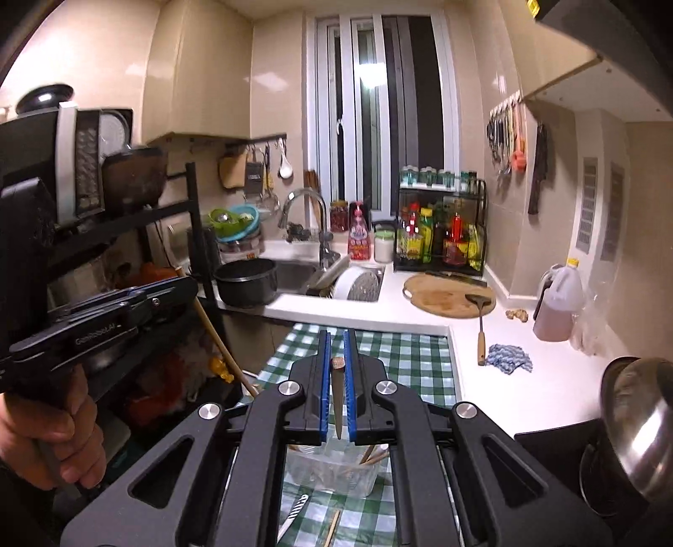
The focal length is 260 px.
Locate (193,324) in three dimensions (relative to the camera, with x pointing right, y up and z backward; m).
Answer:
(-0.496, -0.171, -0.790)

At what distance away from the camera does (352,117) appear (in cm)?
116.2

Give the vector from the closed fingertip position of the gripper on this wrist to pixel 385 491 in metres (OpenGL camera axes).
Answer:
(0.083, -0.331, -0.191)

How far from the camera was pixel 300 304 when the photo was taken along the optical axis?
2.827ft

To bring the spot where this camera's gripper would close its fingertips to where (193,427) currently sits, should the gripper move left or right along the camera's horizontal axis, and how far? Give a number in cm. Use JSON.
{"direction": "left", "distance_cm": 4.2}

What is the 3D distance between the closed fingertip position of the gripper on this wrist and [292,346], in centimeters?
63.3

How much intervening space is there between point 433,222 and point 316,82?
0.990 m

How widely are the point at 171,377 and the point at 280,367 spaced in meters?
0.472

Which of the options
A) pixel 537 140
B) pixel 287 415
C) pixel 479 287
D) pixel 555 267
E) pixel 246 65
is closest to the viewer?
pixel 287 415

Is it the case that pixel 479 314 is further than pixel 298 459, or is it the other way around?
pixel 479 314

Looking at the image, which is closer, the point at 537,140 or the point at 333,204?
the point at 537,140

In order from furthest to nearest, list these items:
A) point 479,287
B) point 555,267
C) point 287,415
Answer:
1. point 479,287
2. point 555,267
3. point 287,415

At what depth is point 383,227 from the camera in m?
1.244

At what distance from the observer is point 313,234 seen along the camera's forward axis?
1.224 m

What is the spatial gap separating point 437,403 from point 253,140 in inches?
55.95

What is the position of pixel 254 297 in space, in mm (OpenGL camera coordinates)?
(-265, -72, -808)

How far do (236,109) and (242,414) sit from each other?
1.407 m

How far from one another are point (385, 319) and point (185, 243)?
38.69 inches

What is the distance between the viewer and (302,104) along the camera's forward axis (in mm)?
1104

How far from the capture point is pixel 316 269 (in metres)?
1.223

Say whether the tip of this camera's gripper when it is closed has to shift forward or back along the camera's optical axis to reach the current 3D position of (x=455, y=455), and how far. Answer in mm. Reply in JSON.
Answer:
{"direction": "back", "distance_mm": 72}

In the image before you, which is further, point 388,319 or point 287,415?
point 388,319

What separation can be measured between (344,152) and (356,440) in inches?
54.30

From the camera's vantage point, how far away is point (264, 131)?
118.9 cm

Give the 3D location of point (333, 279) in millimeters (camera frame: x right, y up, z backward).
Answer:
(-11, -14, -1024)

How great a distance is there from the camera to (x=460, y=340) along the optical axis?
631 mm

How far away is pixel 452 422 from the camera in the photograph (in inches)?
2.49
